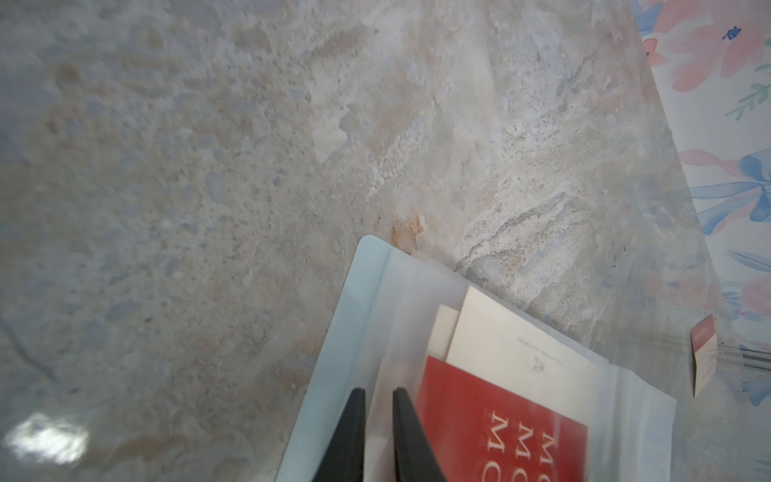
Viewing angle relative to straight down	32 deg
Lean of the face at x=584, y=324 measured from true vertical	90 deg
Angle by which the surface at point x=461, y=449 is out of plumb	83 deg
